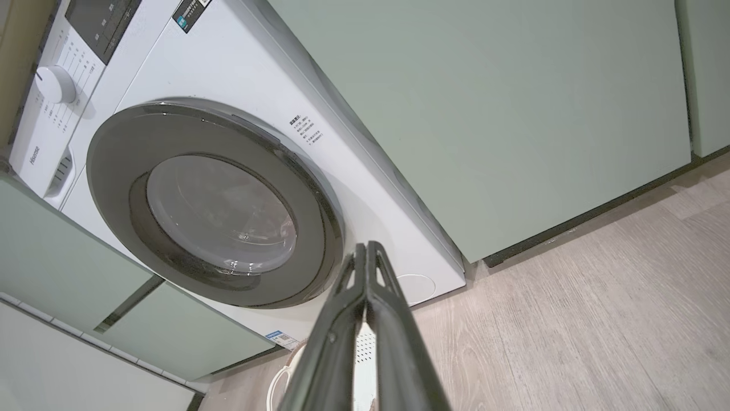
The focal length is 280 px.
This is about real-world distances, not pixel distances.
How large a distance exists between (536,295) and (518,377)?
16.1cm

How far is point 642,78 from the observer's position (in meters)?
0.371

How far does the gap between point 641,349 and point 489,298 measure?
25.7cm

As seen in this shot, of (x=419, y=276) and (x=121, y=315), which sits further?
(x=121, y=315)

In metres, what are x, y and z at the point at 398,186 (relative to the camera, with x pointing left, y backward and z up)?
(-0.062, -0.509, 0.038)

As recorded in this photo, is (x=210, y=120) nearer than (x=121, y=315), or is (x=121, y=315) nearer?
(x=210, y=120)

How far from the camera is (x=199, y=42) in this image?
0.367 metres

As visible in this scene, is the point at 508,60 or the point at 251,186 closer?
the point at 508,60

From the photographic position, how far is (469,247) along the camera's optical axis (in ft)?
1.867

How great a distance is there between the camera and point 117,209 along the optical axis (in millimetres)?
522

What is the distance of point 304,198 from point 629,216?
63.0 centimetres

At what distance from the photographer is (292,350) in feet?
2.874

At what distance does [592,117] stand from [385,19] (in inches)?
13.34

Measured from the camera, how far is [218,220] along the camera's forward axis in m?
0.592

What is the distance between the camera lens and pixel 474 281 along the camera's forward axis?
0.658 metres

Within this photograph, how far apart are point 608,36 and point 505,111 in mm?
152

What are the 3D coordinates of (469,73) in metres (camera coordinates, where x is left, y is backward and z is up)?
(-0.143, -0.377, 0.185)

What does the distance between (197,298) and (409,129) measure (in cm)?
69.4

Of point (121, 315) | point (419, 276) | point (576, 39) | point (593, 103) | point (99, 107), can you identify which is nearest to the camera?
point (576, 39)

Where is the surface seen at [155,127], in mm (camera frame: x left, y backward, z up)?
(324, -420, 126)

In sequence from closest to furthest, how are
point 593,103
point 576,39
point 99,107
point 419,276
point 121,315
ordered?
point 576,39
point 593,103
point 99,107
point 419,276
point 121,315

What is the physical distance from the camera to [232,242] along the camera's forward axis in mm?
639

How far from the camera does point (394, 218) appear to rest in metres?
0.525
